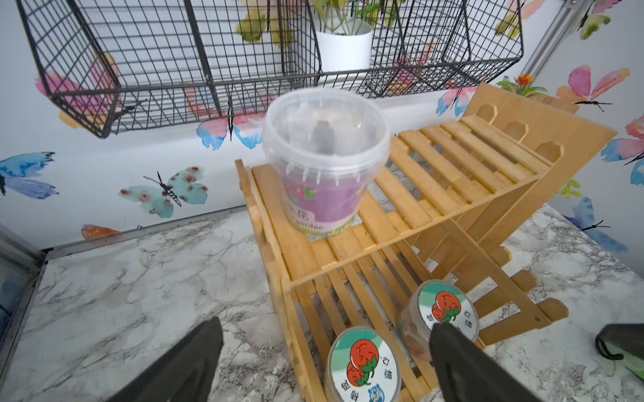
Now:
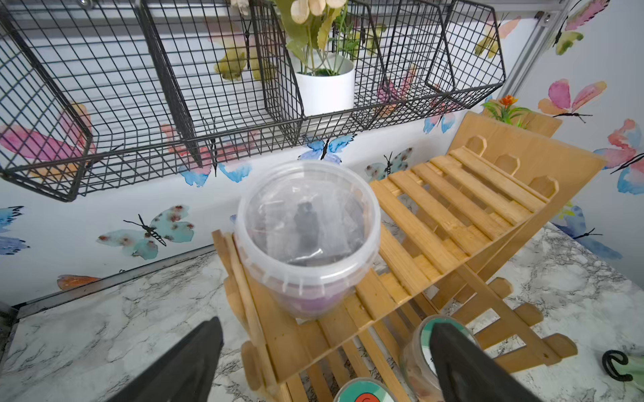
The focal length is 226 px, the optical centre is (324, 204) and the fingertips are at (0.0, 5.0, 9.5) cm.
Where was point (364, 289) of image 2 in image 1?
[370, 219]
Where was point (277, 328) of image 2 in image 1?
[291, 241]
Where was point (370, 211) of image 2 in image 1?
[381, 128]
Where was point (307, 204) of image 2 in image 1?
[325, 122]
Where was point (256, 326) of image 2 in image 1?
[272, 237]
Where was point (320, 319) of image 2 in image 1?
[329, 238]
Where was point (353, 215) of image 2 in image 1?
[366, 131]
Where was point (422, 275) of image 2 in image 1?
[424, 214]
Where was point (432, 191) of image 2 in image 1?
[440, 150]
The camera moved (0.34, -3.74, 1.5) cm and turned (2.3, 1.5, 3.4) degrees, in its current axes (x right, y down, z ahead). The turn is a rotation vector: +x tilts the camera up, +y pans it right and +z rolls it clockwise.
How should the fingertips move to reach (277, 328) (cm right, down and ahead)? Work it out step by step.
Same point in image 1: (291, 241)
Lens distortion: small
With the camera's turn undone = (291, 241) rotated by (-2.3, -1.5, -3.4) degrees = (287, 253)
Shift in y = 253 - 328 = -75 px
Pixels from centre = 253 - 204 = 49 px
Depth = (focal length · move down - pixels from centre · move ahead) / shift = (226 · (-3.74) - 49 · 1.5) / (-75) = (-845.24 - 73.5) / (-75) = -918.74 / (-75) = 12.2 cm
Right of the camera ≈ -2.6 cm
Down from the camera ≈ 6.3 cm
From the fingertips = (right, down, depth) - fingertips = (-2.6, 6.3, 12.2) - (0.0, 5.0, 9.5) = (-2.6, 1.3, 2.7) cm
Would the fingertips close on that exact spot? no
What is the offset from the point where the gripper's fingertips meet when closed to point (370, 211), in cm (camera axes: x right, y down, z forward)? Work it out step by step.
Same point in image 1: (381, 128)
Lens distortion: small
With the camera's turn undone = (381, 128) rotated by (-2.3, -1.5, -3.4) degrees = (370, 135)
Shift in y = 135 - 211 = -76 px
Pixels from centre = 135 - 204 = -69 px
Depth = (focal length · move down - pixels from centre · move ahead) / shift = (226 · (-3.74) - (-69) · 1.5) / (-76) = (-845.24 - (-103.5)) / (-76) = -741.74 / (-76) = 9.8 cm
Right of the camera = (x - centre x) · depth / focal length = (370 - 324) · 9.8 / 226 = 2.0 cm
Down from the camera = (y - centre y) · depth / focal length = (211 - 204) · 9.8 / 226 = 0.3 cm
From the fingertips = (right, down, depth) - fingertips = (2.0, 0.3, 9.8) - (0.0, 5.0, 9.5) = (2.0, -4.7, 0.3) cm
Would the fingertips close on that exact spot? no
